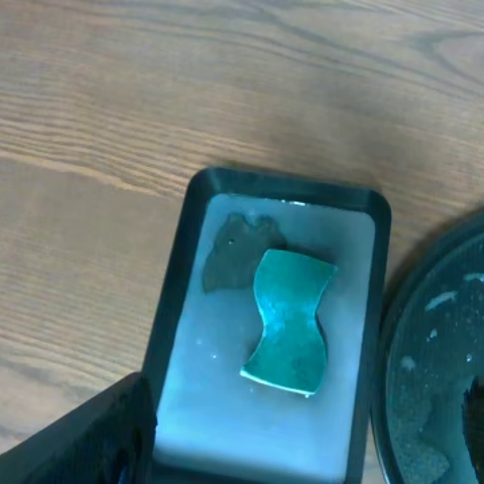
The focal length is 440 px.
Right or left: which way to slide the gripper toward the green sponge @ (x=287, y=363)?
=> The green sponge @ (x=287, y=363)? left.
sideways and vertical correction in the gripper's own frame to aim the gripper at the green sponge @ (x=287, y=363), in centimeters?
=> Go 1.8 cm left and 17.8 cm down.
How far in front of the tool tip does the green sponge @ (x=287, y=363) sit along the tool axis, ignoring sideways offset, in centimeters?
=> 21.0 cm more.
